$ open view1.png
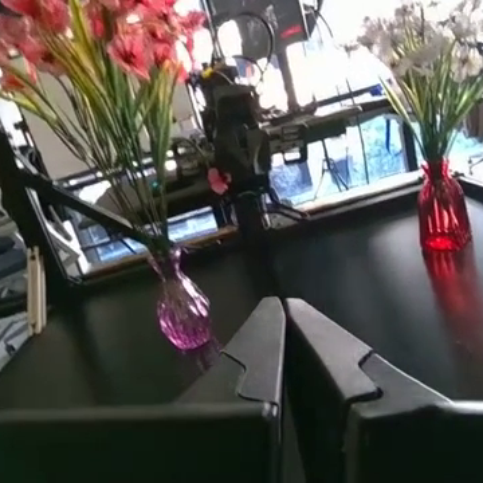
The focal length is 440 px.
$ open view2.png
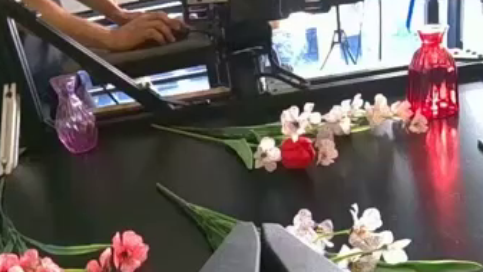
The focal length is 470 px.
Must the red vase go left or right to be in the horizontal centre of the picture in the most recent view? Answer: Left.
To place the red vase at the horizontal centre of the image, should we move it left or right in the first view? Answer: Left.
